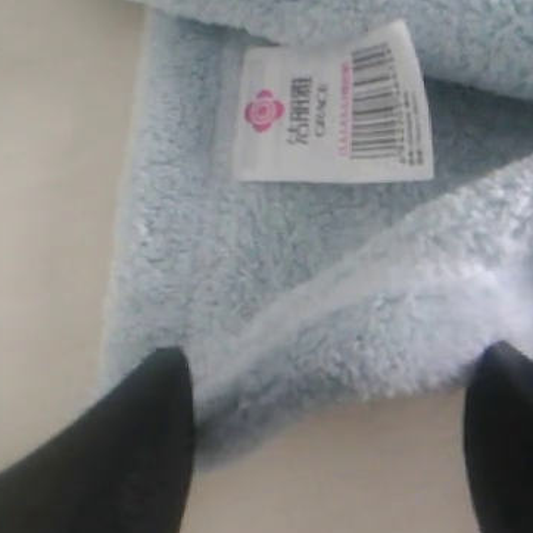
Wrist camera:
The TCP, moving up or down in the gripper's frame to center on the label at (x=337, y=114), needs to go 4 cm up.
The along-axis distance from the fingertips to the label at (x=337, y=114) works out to 6 cm.
